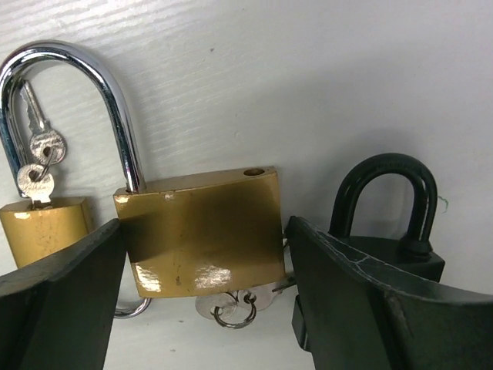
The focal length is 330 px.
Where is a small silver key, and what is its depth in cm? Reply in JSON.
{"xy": [223, 301], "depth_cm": 16.3}
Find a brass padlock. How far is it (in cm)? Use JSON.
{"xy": [46, 223], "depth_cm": 13.9}
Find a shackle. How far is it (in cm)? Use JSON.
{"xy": [37, 52], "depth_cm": 12.4}
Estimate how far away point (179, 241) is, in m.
0.137
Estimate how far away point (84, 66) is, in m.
0.124
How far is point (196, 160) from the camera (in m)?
0.141
